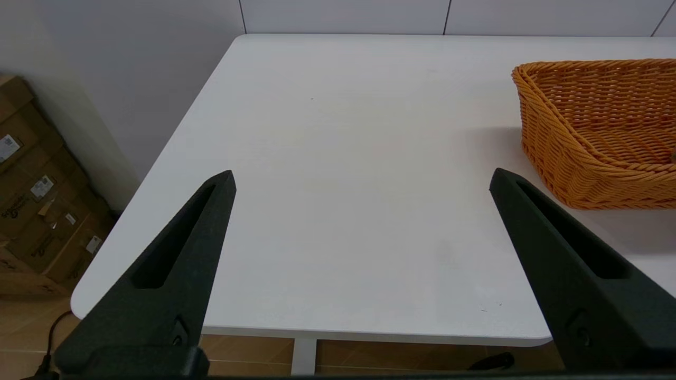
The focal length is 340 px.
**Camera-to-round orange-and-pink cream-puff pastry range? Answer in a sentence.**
This photo doesn't show any round orange-and-pink cream-puff pastry.

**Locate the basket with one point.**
(597, 131)

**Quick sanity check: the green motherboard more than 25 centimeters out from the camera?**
I'd need a view that shows the green motherboard, and this one doesn't.

